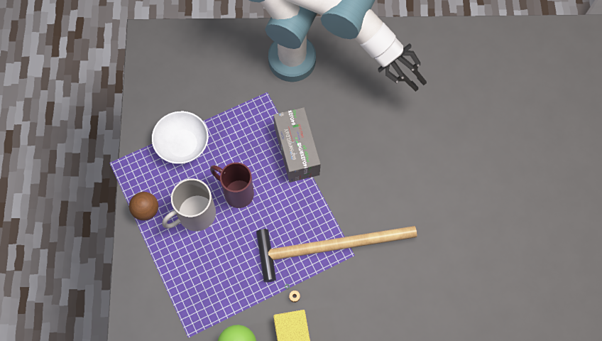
[INFO] camera depth of the box at (297, 145): 1.72m
[INFO] camera depth of the mug at (192, 203): 1.74m
[INFO] camera depth of the bowl at (179, 137): 1.80m
[INFO] camera depth of the surface at (86, 305): 2.54m
[INFO] camera depth of the surface at (468, 23): 1.91m
[INFO] camera depth of the surface at (295, 340): 1.62m
[INFO] sensor-to-surface at (480, 91) distance: 1.85m
